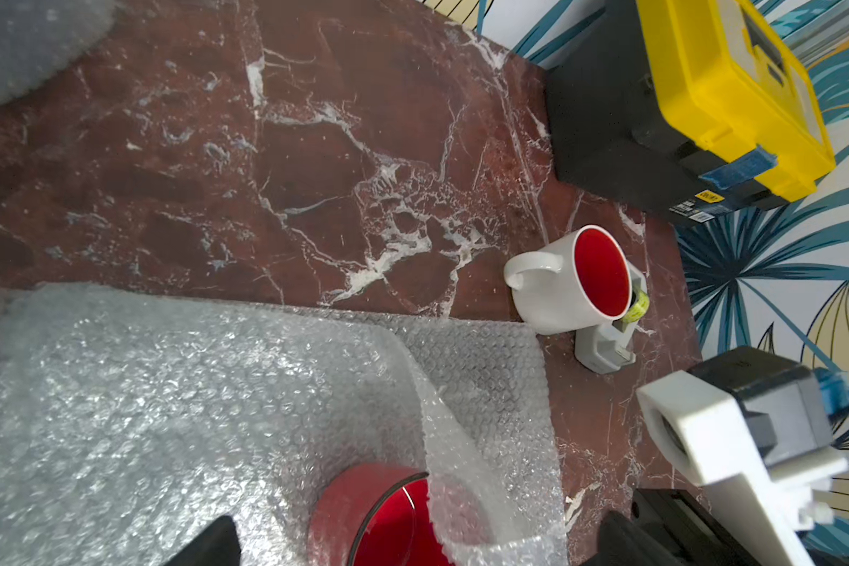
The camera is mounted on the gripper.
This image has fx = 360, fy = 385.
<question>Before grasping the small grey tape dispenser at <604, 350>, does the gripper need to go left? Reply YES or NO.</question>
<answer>NO.</answer>
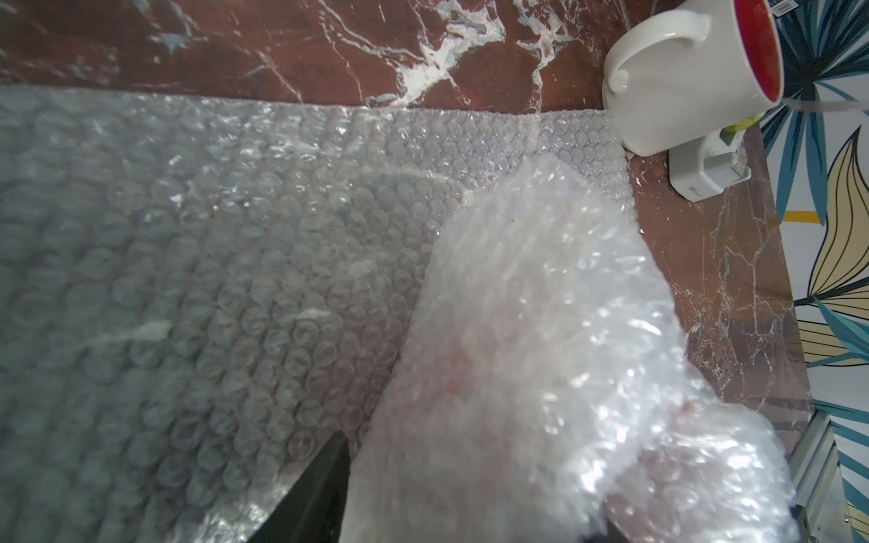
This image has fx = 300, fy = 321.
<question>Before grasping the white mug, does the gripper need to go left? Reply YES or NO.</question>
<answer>NO.</answer>
